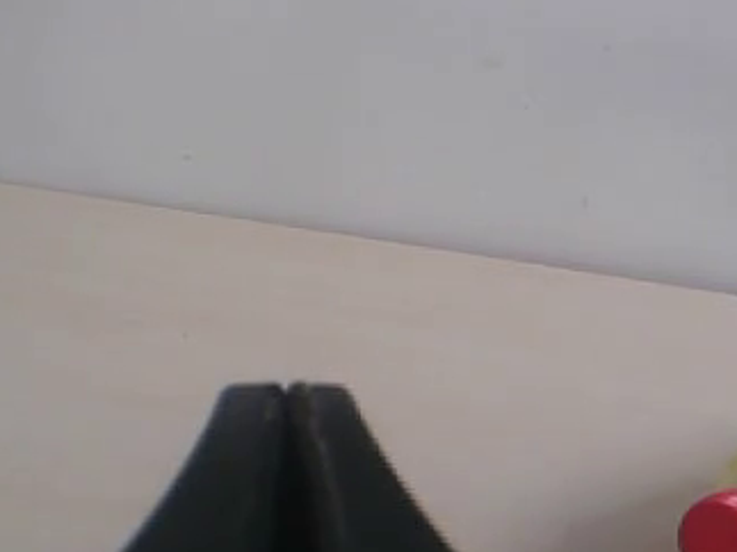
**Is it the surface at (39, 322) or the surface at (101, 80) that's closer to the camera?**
the surface at (39, 322)

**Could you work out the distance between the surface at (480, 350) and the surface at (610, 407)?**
7.2 centimetres

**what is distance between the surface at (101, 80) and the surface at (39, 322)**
17.0 centimetres

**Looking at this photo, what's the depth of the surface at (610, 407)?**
59.3 centimetres

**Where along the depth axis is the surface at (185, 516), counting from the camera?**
8.8 centimetres

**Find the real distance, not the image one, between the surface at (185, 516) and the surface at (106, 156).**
61.7 centimetres

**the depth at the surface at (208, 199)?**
69.8 centimetres

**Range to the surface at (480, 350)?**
61.7 centimetres

